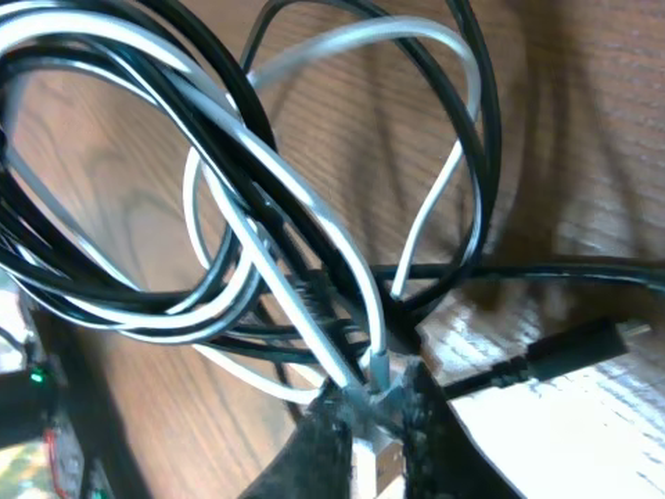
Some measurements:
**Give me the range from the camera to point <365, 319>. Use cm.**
about 9.5 cm

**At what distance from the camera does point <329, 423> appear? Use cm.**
about 7.0 cm

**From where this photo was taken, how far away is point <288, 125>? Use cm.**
about 19.1 cm

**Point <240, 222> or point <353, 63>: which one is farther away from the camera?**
point <353, 63>

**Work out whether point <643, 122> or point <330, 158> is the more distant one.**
point <330, 158>

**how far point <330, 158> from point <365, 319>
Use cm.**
about 9.2 cm

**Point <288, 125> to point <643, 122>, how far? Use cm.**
about 13.2 cm

